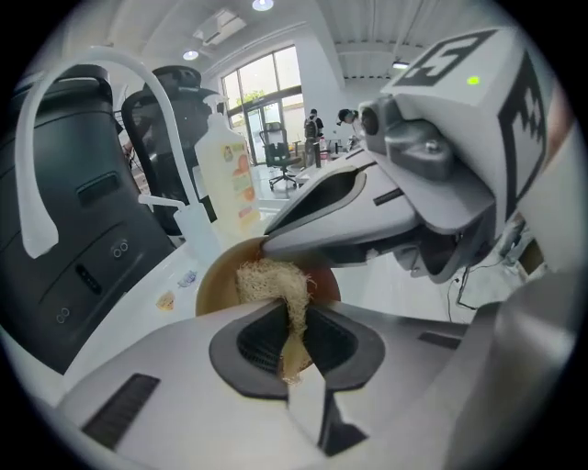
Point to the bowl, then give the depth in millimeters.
(217,285), 93mm
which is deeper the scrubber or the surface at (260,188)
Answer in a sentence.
Between the scrubber and the surface at (260,188), the more distant from the lens is the surface at (260,188).
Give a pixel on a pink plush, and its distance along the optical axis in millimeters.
I can't spot any pink plush.
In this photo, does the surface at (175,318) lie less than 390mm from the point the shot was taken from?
yep
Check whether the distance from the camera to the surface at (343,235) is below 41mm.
nope
